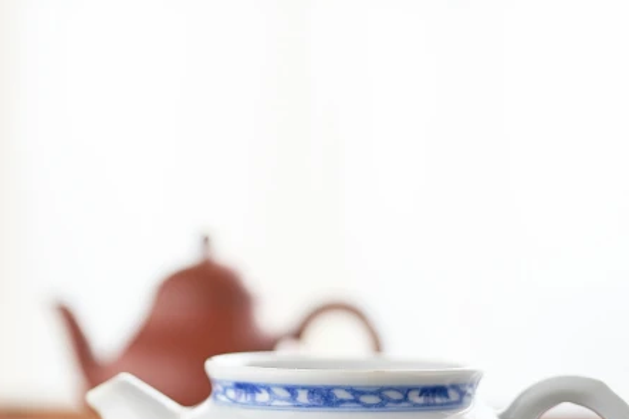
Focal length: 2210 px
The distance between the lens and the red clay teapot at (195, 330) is 0.743 metres.
